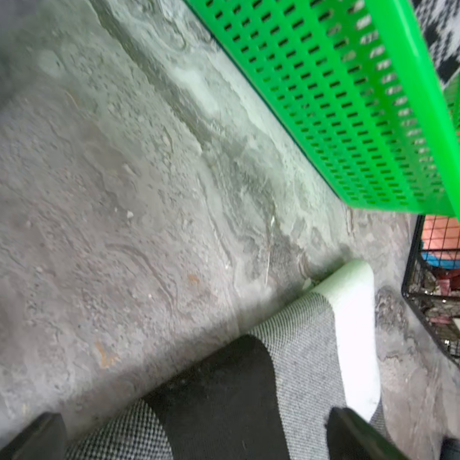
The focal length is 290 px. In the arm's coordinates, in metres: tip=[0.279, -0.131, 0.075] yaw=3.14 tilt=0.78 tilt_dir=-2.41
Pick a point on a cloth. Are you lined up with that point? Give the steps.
Cloth: at (219, 441)
Spot straight below the gripper: (120, 363)
Error right in the image ≈ 0.045 m
Error up in the image ≈ -0.041 m
Image right, in the arm's axes = (cos(yaw), sin(yaw)) = (cos(3.14), sin(3.14)) = (-1.000, 0.002)
Image up, in the arm's axes = (-sin(yaw), cos(yaw)) = (-0.002, -1.000)
Move = error right × image right + error up × image up = 0.045 × (-1.000, 0.002) + (-0.041) × (-0.002, -1.000) = (-0.045, 0.041) m
New position = tip + move = (0.279, -0.131) + (-0.045, 0.041) = (0.234, -0.090) m
Length of the move = √((-0.045)² + 0.041²) = 0.061 m
Lined up (within 0.02 m)? 0.061 ≥ 0.02, so no
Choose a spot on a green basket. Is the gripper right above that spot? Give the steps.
Green basket: at (407, 147)
Spot straight below the gripper: (120, 363)
Error right in the image ≈ 0.140 m
Error up in the image ≈ 0.108 m
Image right, in the arm's axes = (cos(yaw), sin(yaw)) = (cos(3.14), sin(3.14)) = (-1.000, 0.002)
Image up, in the arm's axes = (-sin(yaw), cos(yaw)) = (-0.002, -1.000)
Move = error right × image right + error up × image up = 0.140 × (-1.000, 0.002) + 0.108 × (-0.002, -1.000) = (-0.140, -0.108) m
New position = tip + move = (0.279, -0.131) + (-0.140, -0.108) = (0.139, -0.239) m
Length of the move = √((-0.140)² + (-0.108)²) = 0.177 m
Lined up (within 0.02 m)? 0.177 ≥ 0.02, so no
